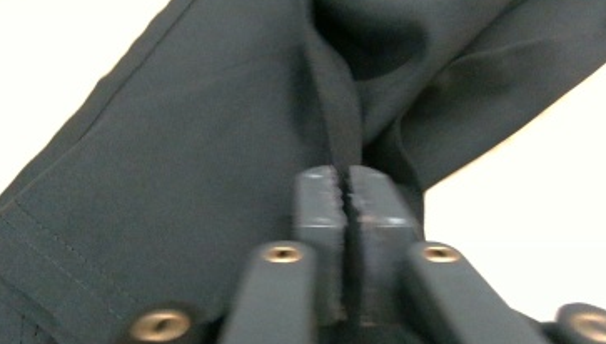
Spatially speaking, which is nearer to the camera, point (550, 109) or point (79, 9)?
point (550, 109)

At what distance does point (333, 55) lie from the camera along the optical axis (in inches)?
6.44

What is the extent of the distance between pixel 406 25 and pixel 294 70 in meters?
0.053

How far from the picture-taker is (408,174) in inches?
5.44

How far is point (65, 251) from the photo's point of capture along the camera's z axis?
14.2 cm

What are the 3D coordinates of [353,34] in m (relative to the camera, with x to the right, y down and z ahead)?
(0.023, -0.064, 0.169)

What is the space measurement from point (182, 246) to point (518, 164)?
5.45 inches

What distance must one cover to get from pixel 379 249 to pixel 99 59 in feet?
0.619

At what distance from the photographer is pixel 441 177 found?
0.141 metres

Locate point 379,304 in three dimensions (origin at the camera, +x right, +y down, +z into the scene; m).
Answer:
(0.017, 0.030, 0.080)

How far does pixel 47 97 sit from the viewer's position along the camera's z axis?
0.623 ft

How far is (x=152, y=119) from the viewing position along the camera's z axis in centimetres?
16.9

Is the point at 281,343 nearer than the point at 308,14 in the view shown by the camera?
Yes

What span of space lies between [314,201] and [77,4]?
0.712 ft

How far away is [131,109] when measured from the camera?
17.3 centimetres

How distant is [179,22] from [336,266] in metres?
0.167

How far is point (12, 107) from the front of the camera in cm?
19.1

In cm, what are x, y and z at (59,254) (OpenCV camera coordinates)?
(-9.4, 3.2, 14.1)

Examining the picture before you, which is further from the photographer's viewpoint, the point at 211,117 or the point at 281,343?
the point at 211,117

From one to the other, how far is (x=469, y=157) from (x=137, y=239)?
0.442 feet

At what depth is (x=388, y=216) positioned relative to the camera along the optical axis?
3.08 inches

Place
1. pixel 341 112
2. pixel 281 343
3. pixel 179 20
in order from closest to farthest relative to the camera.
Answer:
pixel 281 343 < pixel 341 112 < pixel 179 20

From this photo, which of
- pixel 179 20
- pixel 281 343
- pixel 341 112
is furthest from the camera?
pixel 179 20
